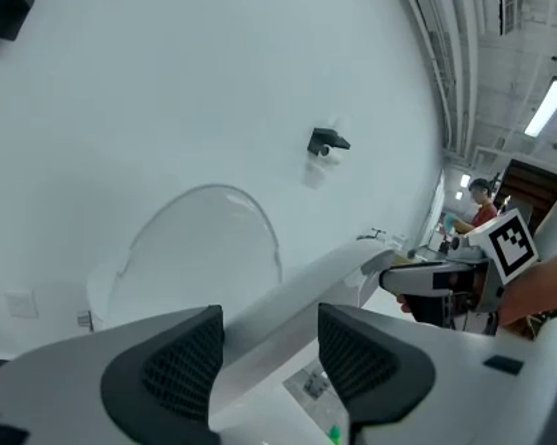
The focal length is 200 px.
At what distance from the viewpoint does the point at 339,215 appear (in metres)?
1.18

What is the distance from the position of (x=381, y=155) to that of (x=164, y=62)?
1372mm

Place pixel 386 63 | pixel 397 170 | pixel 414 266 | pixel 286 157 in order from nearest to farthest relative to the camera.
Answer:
pixel 414 266, pixel 286 157, pixel 386 63, pixel 397 170

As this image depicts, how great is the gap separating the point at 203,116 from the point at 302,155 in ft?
1.41

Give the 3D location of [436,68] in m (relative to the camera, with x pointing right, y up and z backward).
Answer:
(1.616, 1.492, -1.403)

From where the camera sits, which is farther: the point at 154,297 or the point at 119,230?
the point at 119,230

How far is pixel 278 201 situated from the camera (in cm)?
79.8

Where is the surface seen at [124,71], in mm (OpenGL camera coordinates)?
(-348, 338, -312)

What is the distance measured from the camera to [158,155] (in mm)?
446

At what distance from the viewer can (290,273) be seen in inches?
41.87

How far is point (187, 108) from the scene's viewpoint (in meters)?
0.45

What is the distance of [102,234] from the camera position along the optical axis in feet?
1.37

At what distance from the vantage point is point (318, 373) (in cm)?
52.6

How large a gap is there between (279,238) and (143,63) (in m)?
0.78

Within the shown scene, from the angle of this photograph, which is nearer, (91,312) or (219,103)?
(91,312)

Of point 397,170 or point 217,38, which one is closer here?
point 217,38

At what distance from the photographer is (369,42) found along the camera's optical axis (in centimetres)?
79.9

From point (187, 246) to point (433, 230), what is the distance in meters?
6.42

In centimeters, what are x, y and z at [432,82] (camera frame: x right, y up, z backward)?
(182.0, 157.9, -171.0)

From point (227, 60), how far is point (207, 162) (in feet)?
0.99

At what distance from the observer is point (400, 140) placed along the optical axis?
145.9 centimetres

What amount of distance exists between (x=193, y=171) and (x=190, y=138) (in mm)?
94

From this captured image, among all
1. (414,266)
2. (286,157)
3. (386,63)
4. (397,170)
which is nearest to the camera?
(414,266)
